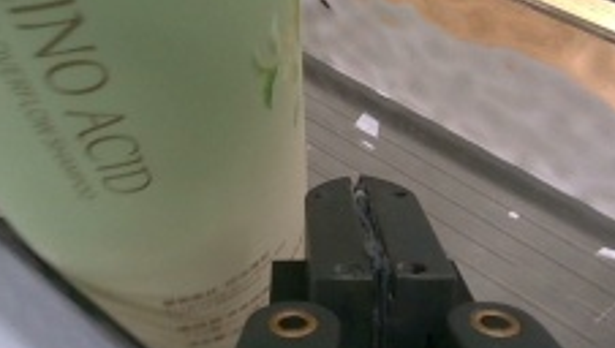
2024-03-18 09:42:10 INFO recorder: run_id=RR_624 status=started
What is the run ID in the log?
The run ID is RR_624.
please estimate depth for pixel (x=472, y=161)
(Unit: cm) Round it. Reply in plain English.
That's 24 centimetres.
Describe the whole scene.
A pale green bottle with the words "AMINO ACID" partly visible fills the left side, and black gripper jaws sit at the bottom. Behind them is a dark grey surface with thin lines and a few small bright patches. A blurry grey and brown area is visible at the upper right.
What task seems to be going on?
Possibly handling a shampoo bottle.
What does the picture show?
A closed black gripper is next to a pale green bottle with printed lettering, above a dark grooved surface.
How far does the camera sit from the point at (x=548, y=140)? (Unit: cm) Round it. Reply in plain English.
22 centimetres from the camera.
